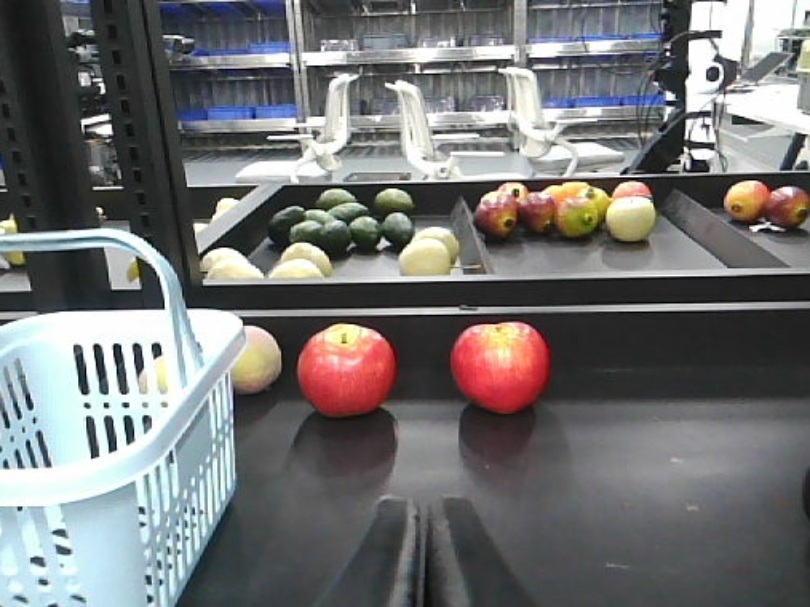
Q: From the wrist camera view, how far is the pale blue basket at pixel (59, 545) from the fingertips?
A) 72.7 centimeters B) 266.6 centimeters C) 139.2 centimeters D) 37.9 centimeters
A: D)
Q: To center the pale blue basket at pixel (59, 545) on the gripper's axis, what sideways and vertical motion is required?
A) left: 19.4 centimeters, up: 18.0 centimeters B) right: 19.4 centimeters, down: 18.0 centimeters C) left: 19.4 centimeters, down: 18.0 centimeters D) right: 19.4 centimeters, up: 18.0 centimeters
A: C)
